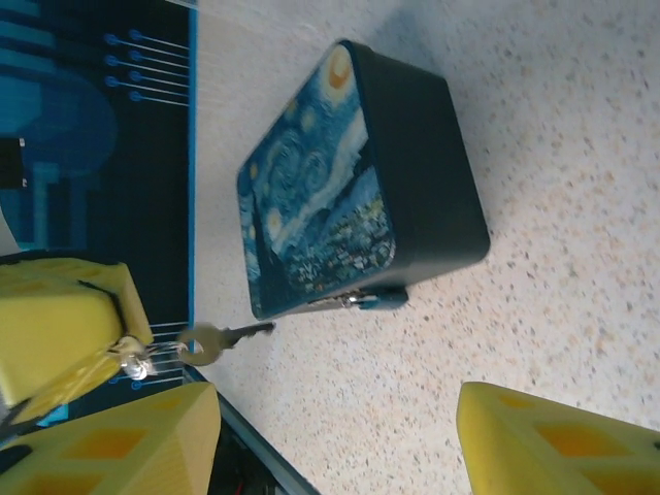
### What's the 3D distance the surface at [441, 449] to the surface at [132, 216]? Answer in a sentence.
They're about 686 millimeters apart.

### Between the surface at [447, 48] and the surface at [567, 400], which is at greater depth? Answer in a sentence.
It's the surface at [447, 48].

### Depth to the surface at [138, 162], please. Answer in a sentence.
It's roughly 747 millimeters from the lens.

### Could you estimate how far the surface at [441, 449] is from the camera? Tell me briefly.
Close to 255 millimeters.

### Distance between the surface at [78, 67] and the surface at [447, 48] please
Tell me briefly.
Roughly 696 millimeters in a straight line.

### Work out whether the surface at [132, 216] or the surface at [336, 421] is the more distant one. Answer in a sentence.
It's the surface at [132, 216].

